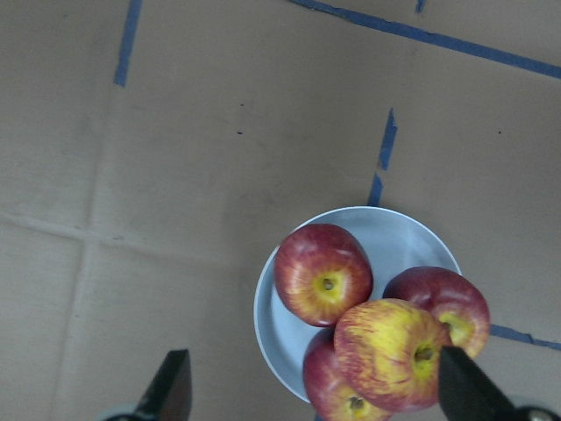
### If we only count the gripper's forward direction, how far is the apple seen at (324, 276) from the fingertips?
Close to 0.129 metres.

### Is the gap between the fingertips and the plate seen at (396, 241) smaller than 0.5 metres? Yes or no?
yes

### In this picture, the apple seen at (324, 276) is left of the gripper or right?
Confirmed: right.

